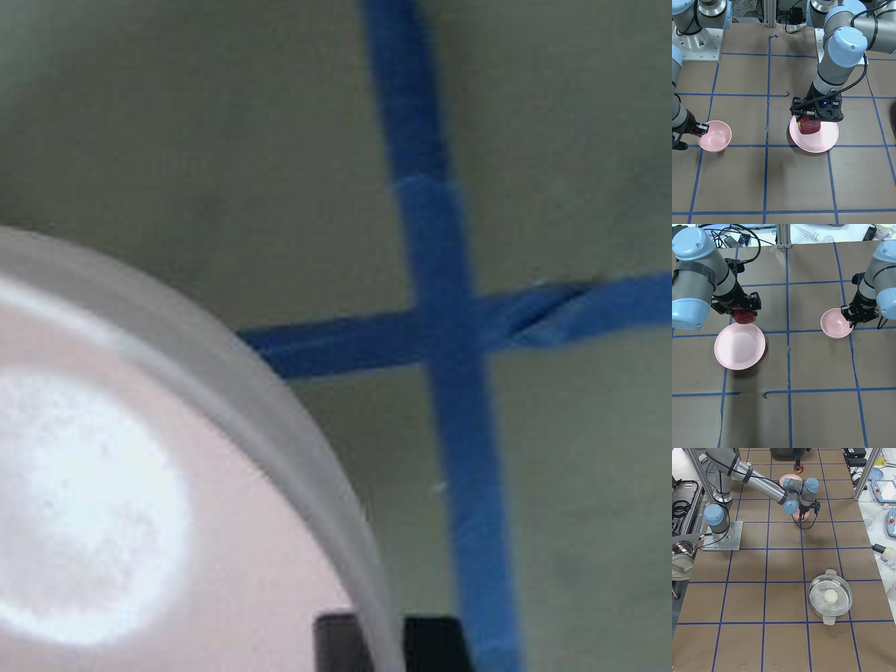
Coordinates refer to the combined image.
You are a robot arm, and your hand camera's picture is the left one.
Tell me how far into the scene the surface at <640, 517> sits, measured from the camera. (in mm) It's about 217 mm away.
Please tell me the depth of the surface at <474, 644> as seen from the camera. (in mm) It's about 227 mm away.
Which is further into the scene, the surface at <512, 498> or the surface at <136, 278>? Probably the surface at <512, 498>.
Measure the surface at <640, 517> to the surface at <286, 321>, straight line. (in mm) It's about 69 mm.
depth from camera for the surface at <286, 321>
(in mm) That's 208 mm.
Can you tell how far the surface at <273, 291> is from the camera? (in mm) The surface at <273, 291> sits about 206 mm away.
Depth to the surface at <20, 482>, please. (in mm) I'd estimate 202 mm.
